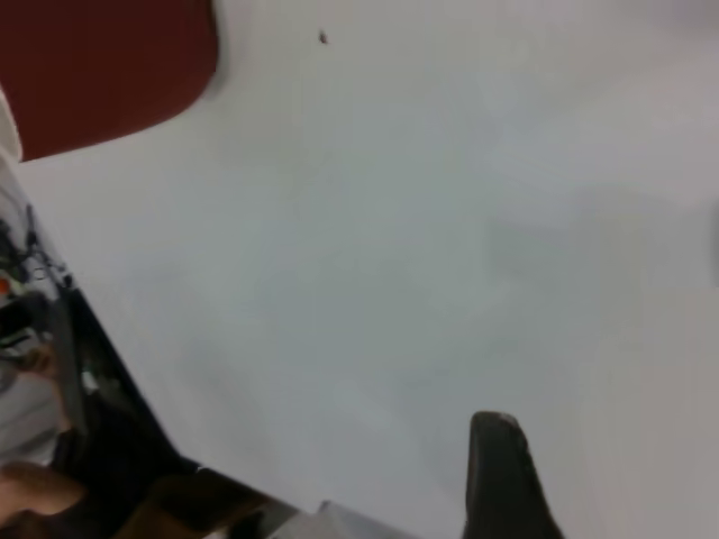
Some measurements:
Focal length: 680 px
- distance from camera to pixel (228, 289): 16.3 inches.
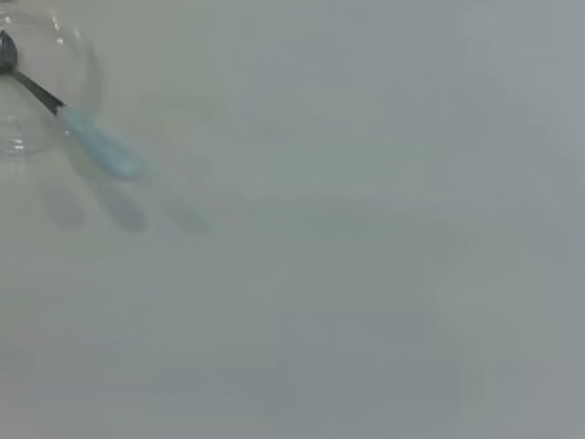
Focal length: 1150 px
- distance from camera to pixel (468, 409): 19.6 inches.
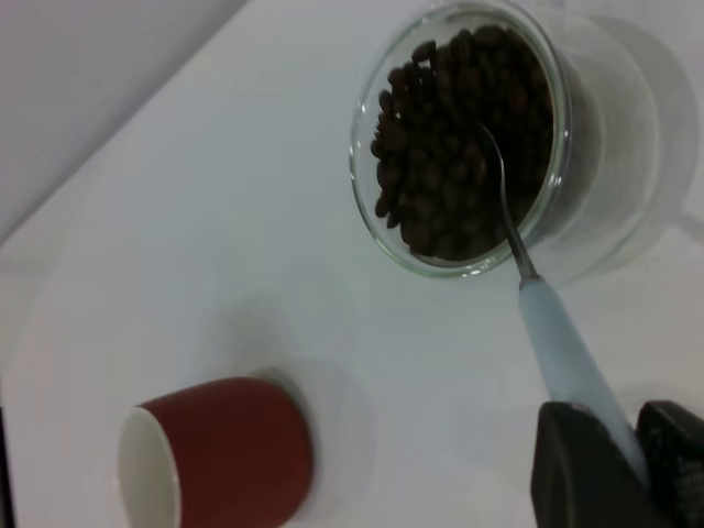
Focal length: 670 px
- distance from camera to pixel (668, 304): 9.4 inches.
